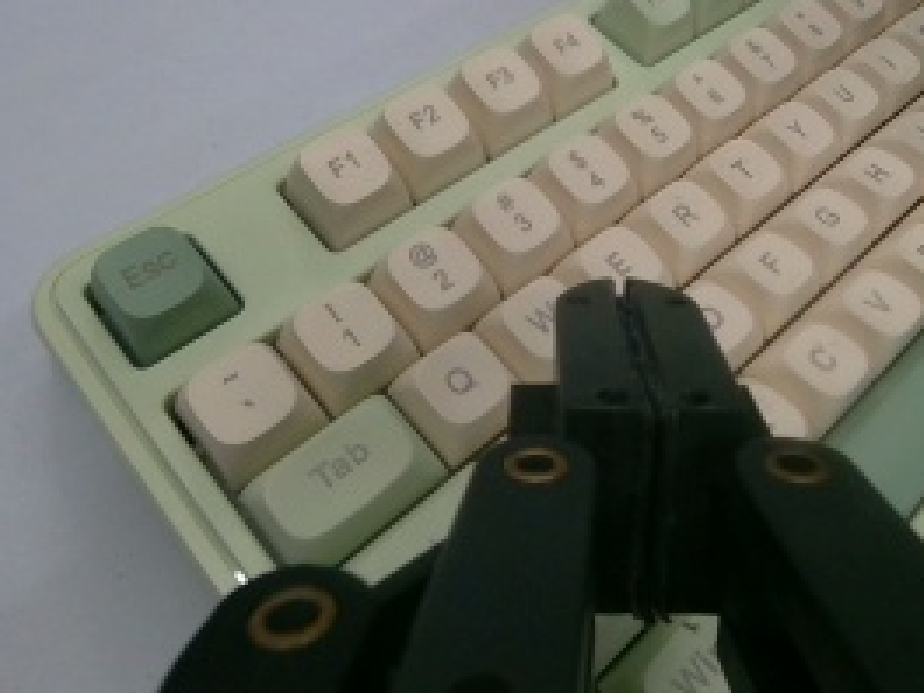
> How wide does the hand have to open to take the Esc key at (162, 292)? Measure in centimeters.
~2.0 cm
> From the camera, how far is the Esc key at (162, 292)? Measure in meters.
~0.123 m
